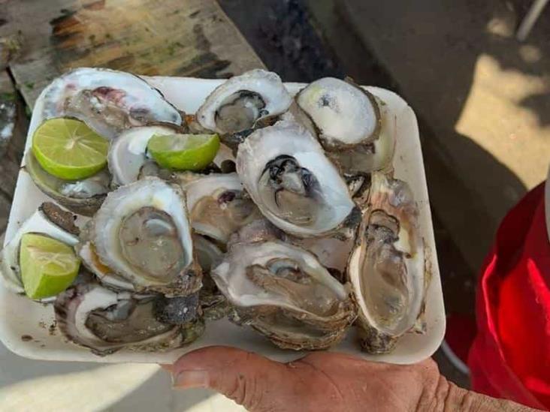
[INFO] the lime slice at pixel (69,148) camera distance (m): 0.566
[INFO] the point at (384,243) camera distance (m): 0.561
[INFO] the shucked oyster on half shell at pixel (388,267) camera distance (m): 0.561
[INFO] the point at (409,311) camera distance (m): 0.547
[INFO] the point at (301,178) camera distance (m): 0.571
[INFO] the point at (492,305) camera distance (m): 0.696
